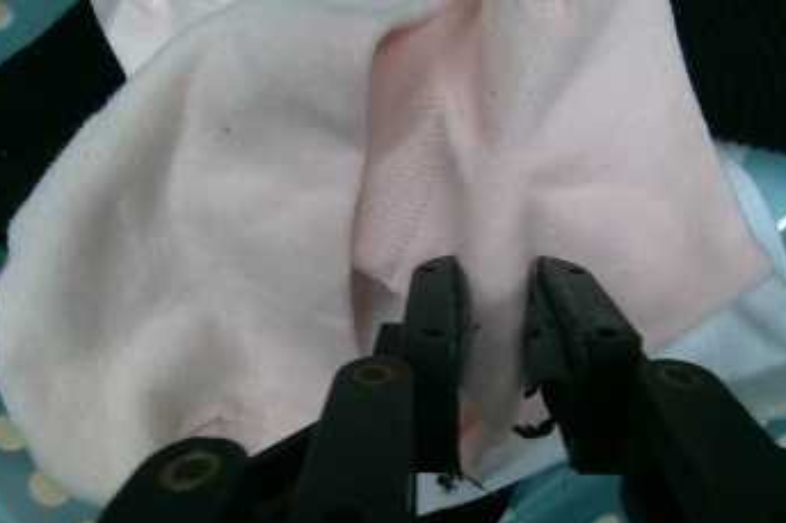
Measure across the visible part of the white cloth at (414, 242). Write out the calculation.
Physical size ≈ 14.5 cm
Endpoints: (9, 257), (749, 231)
Size in the image = √((749 - 9)² + (257 - 231)²) = 740 px
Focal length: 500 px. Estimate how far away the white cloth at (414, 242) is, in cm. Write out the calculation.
Depth = focal length · physical size / size in the image = 500 · 14.5 / 740 = 9.8 cm
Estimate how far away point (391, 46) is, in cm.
8.9
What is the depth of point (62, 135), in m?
0.134
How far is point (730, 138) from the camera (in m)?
0.124
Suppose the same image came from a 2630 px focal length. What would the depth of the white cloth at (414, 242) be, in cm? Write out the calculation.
Depth = focal length · physical size / size in the image = 2630 · 14.5 / 740 = 51.5 cm
